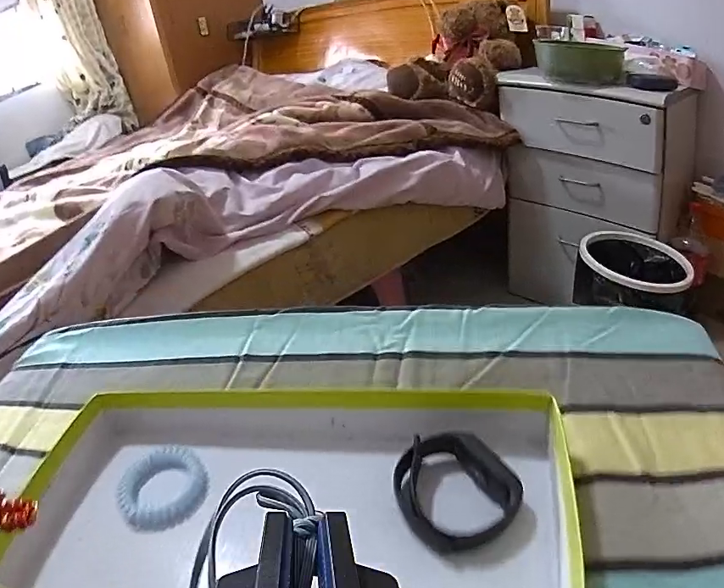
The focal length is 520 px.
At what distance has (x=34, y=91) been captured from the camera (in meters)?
2.304

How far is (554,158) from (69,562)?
116.2 cm

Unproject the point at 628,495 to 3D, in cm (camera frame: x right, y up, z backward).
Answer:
(13.8, -9.3, -22.4)

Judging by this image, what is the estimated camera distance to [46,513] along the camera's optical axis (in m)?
0.240

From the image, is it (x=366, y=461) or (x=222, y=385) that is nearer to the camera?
(x=366, y=461)

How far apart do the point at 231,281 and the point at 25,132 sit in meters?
2.359

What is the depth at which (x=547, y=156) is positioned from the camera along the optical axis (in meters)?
1.116

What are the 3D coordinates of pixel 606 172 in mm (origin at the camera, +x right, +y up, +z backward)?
(530, 283, -1031)

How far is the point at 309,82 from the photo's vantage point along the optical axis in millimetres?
1797

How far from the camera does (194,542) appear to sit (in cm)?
23.0

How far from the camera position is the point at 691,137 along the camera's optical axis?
3.603 ft

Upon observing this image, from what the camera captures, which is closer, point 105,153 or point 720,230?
point 720,230

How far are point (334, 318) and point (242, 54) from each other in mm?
2277

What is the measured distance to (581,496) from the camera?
0.230m

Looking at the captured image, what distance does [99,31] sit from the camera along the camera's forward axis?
2333 mm

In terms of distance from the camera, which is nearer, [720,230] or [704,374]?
[704,374]

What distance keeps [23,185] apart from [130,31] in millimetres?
1057
